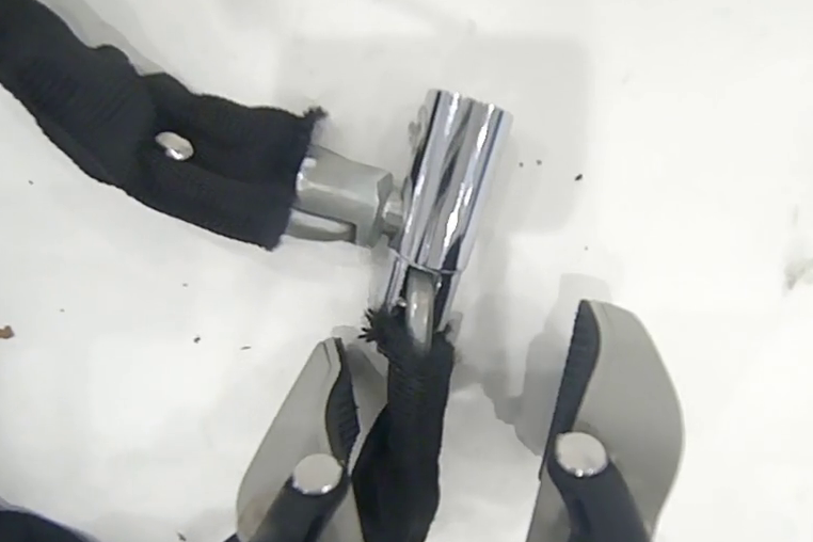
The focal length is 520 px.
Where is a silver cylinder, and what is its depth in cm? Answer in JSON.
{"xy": [457, 141], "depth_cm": 9.6}
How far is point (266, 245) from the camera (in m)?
0.10
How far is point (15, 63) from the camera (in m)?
0.09
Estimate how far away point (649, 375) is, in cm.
9.6
